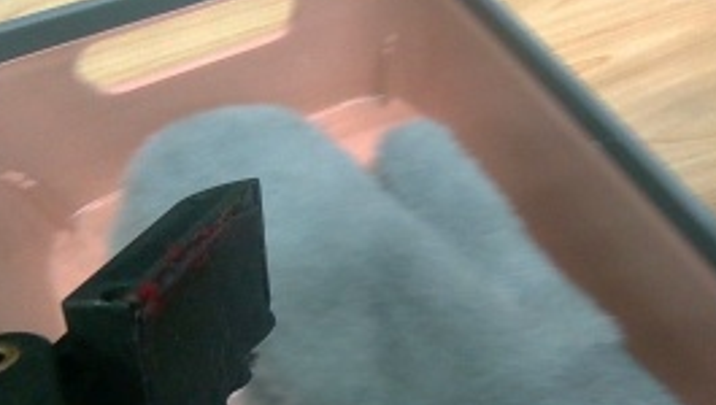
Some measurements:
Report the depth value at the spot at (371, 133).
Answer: Approx. 28.7 cm
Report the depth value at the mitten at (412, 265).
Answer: Approx. 18.7 cm
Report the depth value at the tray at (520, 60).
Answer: Approx. 20.3 cm
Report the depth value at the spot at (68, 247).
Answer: Approx. 25.6 cm
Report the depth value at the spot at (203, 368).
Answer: Approx. 8.0 cm
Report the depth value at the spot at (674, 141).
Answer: Approx. 28.0 cm
